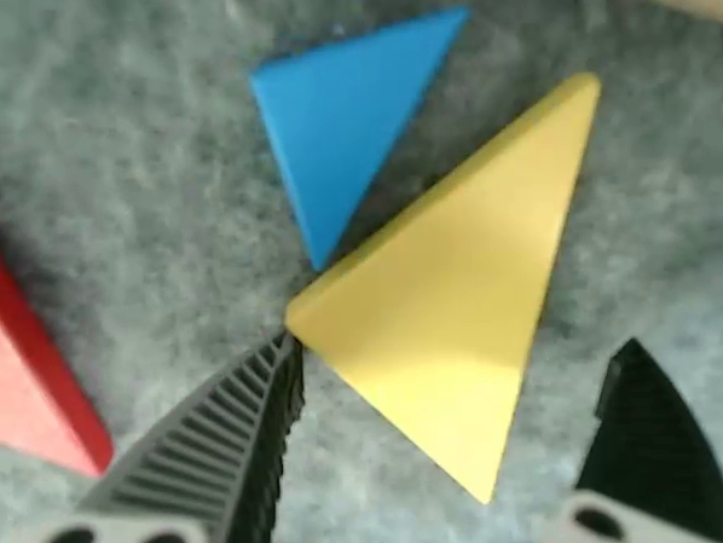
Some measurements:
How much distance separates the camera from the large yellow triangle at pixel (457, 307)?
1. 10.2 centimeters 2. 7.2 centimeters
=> 1.
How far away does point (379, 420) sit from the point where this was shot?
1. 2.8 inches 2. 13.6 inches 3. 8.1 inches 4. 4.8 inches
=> 4.
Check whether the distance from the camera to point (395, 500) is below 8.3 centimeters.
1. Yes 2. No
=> 2.
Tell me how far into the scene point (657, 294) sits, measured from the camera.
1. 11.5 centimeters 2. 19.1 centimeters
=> 1.
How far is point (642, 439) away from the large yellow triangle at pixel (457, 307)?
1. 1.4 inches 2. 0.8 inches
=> 1.
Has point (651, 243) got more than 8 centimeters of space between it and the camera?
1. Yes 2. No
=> 1.
